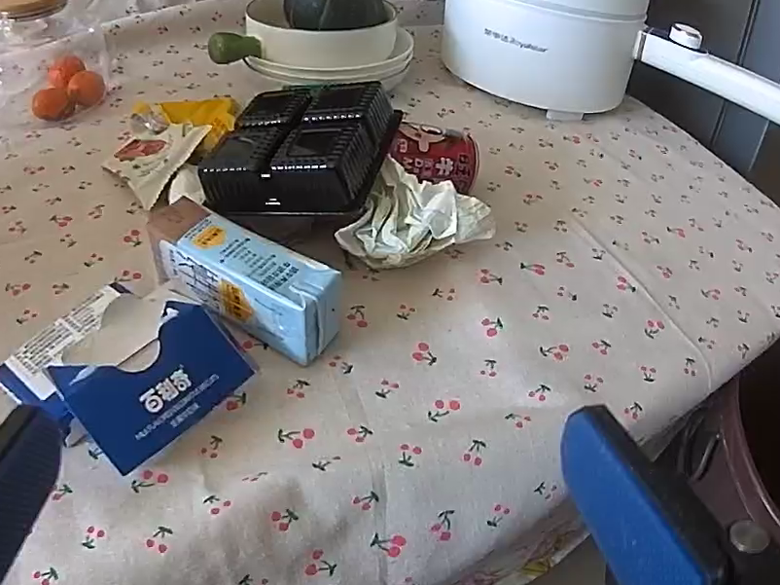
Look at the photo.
the black plastic tray @ (300, 150), width
a: 11.7 centimetres
b: 17.1 centimetres
c: 24.9 centimetres
d: 36.3 centimetres
Answer:
a
Which is nearest the camera out of the torn dark blue carton @ (139, 390) and the light blue drink carton @ (247, 276)?
a: the light blue drink carton
b: the torn dark blue carton
Answer:
b
Which is the more faraway one, the red can @ (437, 150) or the black plastic tray @ (300, 150)?
a: the black plastic tray
b: the red can
Answer:
b
I want to know how far the light blue drink carton @ (247, 276) is from the torn dark blue carton @ (139, 390).
a: 8.3 centimetres
b: 16.8 centimetres
Answer:
a
